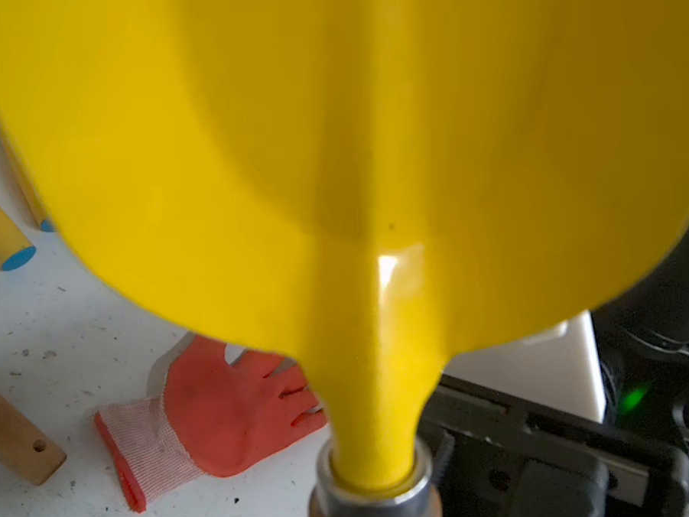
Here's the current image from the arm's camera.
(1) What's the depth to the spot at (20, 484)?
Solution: 31 centimeters
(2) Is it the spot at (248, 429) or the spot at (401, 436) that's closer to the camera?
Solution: the spot at (401, 436)
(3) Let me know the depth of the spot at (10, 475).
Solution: 31 centimeters
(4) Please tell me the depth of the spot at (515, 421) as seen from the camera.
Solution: 15 centimeters
